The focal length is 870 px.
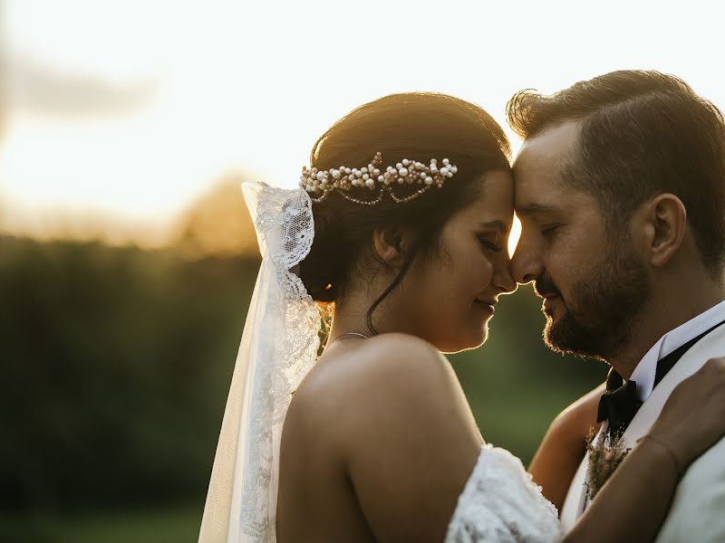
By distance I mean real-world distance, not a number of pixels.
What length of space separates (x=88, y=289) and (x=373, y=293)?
29.5 ft

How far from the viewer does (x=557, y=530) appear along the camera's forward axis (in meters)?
2.52

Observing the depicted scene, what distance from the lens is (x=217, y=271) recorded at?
1243cm

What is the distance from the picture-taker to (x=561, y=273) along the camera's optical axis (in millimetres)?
3101

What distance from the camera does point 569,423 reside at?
147 inches

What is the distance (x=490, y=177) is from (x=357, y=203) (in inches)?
18.8

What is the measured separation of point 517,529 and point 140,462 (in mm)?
9579

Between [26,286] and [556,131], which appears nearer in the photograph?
[556,131]

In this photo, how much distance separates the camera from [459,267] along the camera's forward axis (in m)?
2.93

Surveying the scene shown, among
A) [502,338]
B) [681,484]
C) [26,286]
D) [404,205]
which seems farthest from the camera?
[502,338]

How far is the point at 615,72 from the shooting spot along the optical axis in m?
3.18

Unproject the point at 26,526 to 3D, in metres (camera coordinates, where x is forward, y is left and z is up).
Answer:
(10.42, 4.03, -3.06)

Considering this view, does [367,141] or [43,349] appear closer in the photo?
[367,141]

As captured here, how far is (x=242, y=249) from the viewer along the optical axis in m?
12.8

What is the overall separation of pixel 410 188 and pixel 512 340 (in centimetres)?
1350

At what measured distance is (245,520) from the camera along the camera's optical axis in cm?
294

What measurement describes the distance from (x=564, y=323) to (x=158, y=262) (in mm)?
9286

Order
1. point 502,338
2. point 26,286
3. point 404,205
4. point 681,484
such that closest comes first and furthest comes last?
point 681,484 → point 404,205 → point 26,286 → point 502,338

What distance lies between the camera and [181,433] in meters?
11.7

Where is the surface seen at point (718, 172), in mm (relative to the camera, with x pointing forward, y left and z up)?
(3021, -1233, 344)

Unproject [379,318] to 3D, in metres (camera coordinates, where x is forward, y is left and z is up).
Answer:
(2.91, -0.06, -0.16)

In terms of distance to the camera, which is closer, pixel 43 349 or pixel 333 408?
pixel 333 408

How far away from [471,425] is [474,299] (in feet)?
2.15
